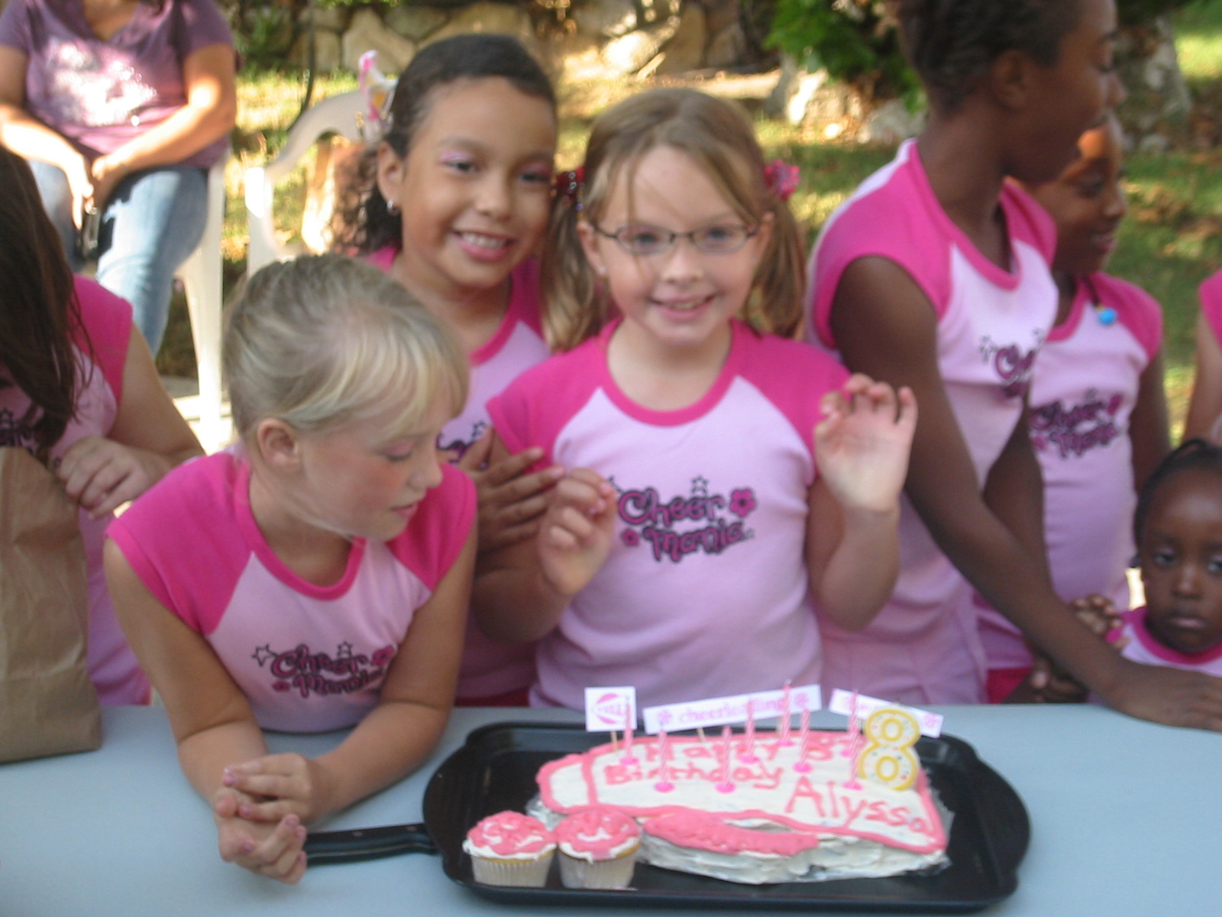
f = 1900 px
To grasp the cupcake at (511, 850), the gripper must open about 0.06 metres.
Measured point to point, the eyeglasses at (667, 238) and the girl wearing glasses at (688, 432) are 0.17 metres apart.
Measured across, the girl wearing glasses comes to 0.35 metres.
The span of the eyeglasses along its longest direction is 0.13 metres.
